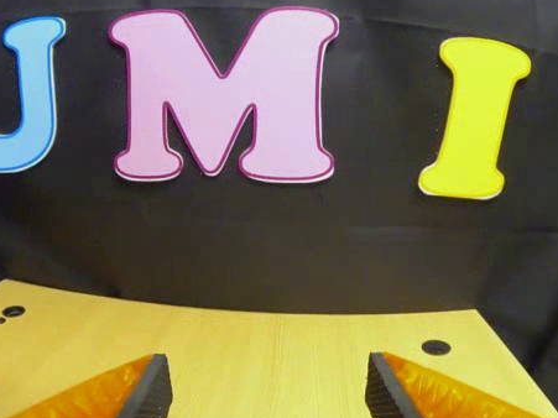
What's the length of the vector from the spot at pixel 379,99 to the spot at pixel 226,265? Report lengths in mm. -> I'd say 429 mm.
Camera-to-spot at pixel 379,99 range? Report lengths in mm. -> It's roughly 598 mm from the lens.
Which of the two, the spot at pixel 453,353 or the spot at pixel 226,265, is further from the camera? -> The spot at pixel 226,265 is farther.
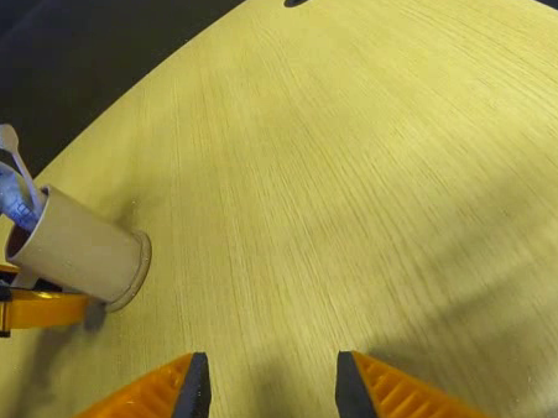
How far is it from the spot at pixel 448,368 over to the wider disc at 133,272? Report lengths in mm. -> About 269 mm.
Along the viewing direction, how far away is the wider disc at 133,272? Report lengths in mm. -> About 331 mm from the camera.
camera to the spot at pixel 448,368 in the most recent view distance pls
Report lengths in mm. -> Around 161 mm.
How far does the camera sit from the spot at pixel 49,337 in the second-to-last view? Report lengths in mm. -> Around 634 mm.
